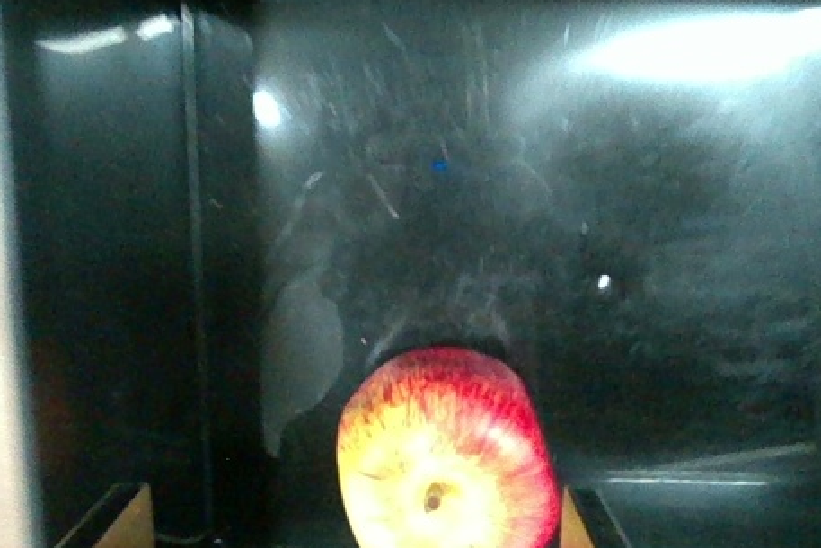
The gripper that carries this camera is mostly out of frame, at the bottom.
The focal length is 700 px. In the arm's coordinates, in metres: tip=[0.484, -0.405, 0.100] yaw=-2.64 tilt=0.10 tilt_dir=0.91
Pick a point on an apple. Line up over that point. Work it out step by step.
Apple: at (448, 471)
Spot straight below the gripper: (376, 461)
Error right in the picture ≈ 0.021 m
Error up in the picture ≈ -0.003 m
Picture right, in the arm's axes = (cos(yaw), sin(yaw)) = (cos(-2.64), sin(-2.64)) = (-0.877, -0.481)
Picture up, in the arm's axes = (-sin(yaw), cos(yaw)) = (0.481, -0.877)
Move = error right × picture right + error up × picture up = 0.021 × (-0.877, -0.481) + (-0.003) × (0.481, -0.877) = (-0.020, -0.007) m
Target = tip + move = (0.484, -0.405) + (-0.020, -0.007) = (0.464, -0.412) m
Length of the move = √((-0.020)² + (-0.007)²) = 0.021 m
Lined up already (within 0.02 m)? 0.021 ≥ 0.02, so no
